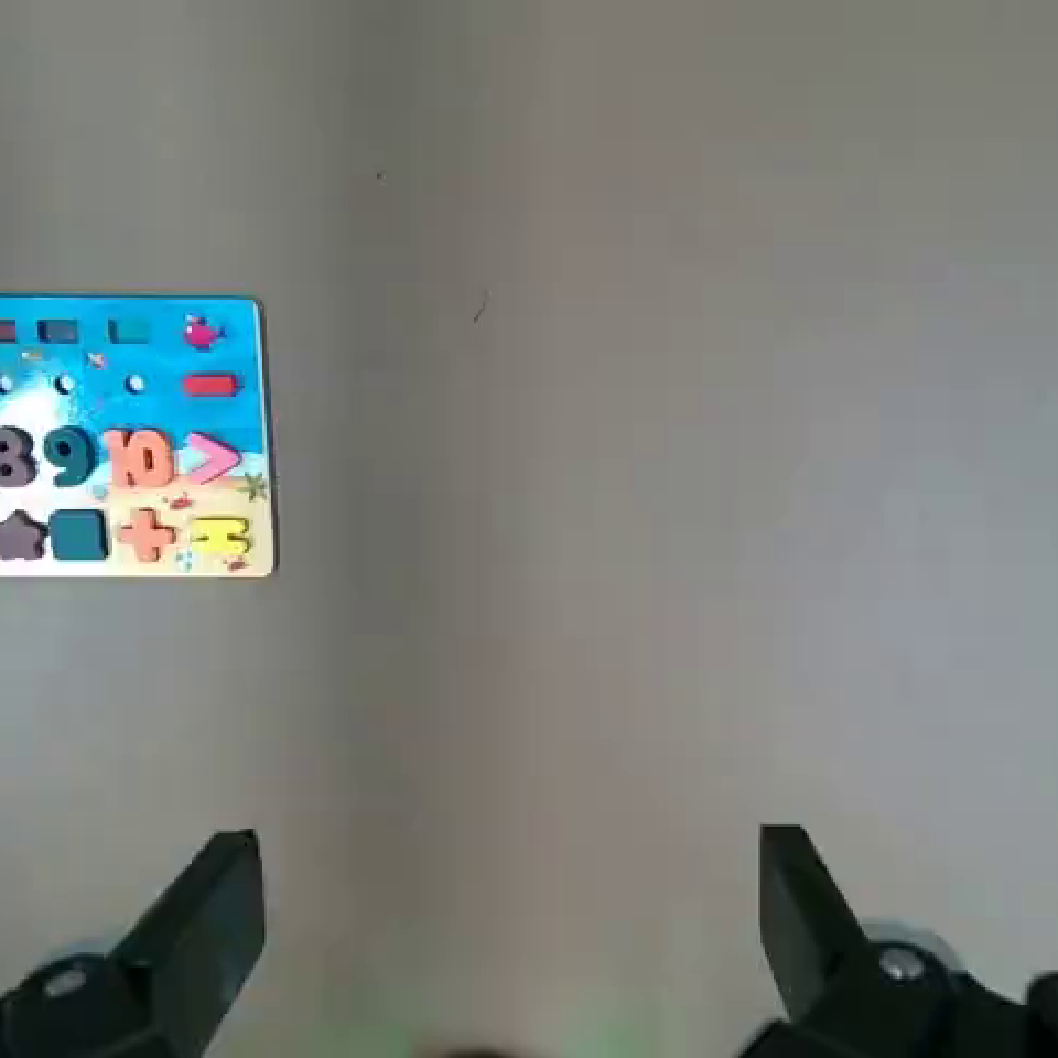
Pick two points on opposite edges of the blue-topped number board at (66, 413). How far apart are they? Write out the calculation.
True span ≈ 17.8 cm
Edge pixels: (66, 296), (66, 574)
Apparent span = 574 - 296 = 278 px
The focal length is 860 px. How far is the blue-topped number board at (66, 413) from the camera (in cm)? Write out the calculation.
Depth = focal length × true span / apparent span = 860 × 17.8 / 278 = 55.1 cm
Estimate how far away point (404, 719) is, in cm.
58.2
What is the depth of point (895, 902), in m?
0.608
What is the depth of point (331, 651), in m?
0.573
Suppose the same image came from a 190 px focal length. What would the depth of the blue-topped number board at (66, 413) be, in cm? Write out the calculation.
Depth = focal length × true span / apparent span = 190 × 17.8 / 278 = 12.2 cm
